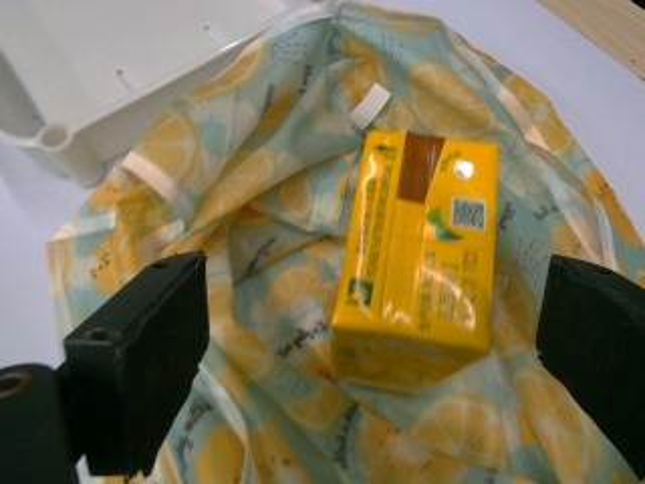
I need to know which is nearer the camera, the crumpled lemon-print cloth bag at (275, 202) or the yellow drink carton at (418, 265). The yellow drink carton.
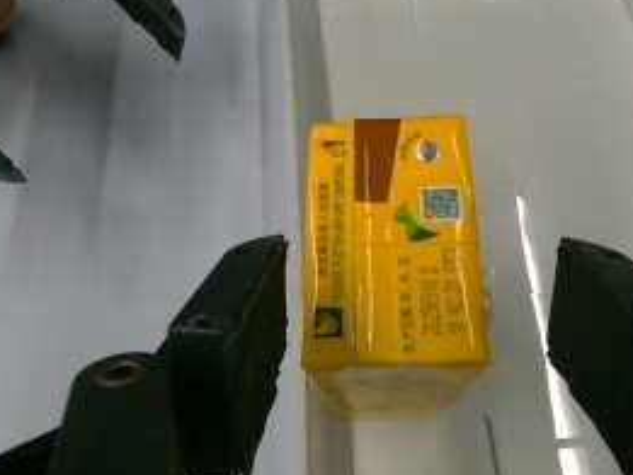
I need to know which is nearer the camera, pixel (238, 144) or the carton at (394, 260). The carton at (394, 260).
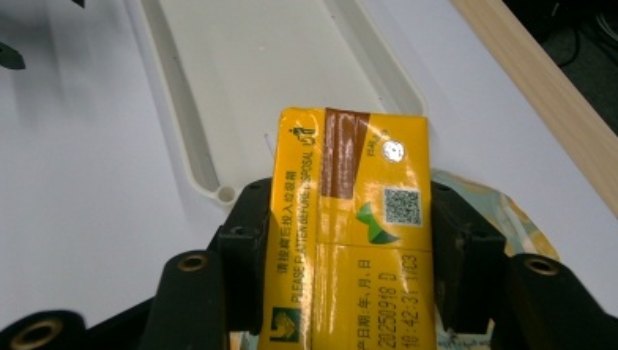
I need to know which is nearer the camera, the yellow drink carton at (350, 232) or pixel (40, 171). The yellow drink carton at (350, 232).
